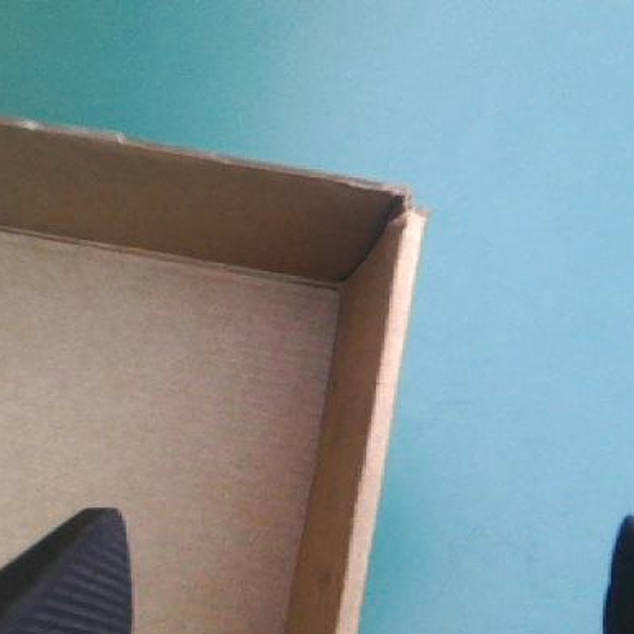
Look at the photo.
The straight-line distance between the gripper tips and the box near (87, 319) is 162 millimetres.
